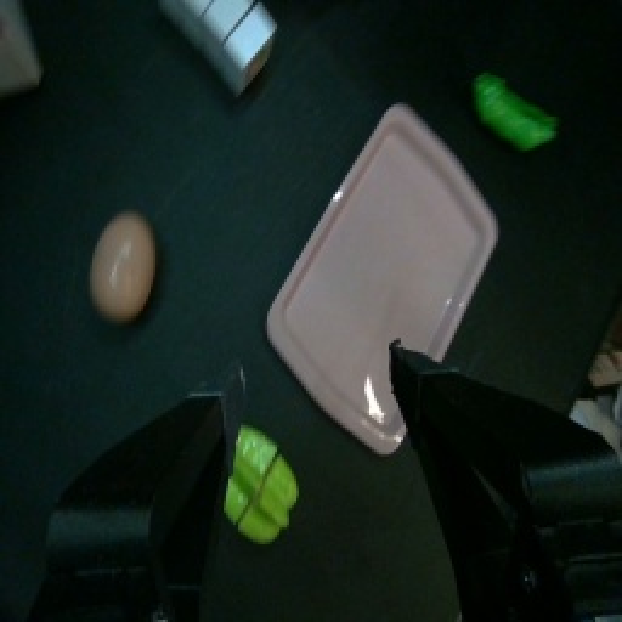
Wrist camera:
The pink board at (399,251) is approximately one hundred forty-six millimetres in width.
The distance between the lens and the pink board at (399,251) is three hundred thirty-two millimetres.
